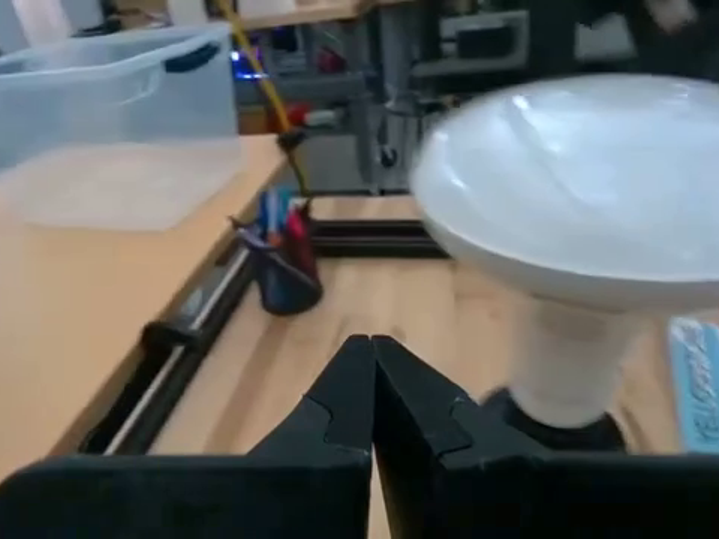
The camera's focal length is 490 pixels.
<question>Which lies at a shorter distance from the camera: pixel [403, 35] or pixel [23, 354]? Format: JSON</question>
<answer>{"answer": "pixel [23, 354]"}</answer>
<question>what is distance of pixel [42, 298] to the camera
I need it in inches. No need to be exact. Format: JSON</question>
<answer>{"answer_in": 26}</answer>
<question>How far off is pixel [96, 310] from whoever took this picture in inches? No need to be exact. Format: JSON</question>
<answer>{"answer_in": 24}</answer>
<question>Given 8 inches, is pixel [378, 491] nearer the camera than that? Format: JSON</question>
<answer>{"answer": false}</answer>
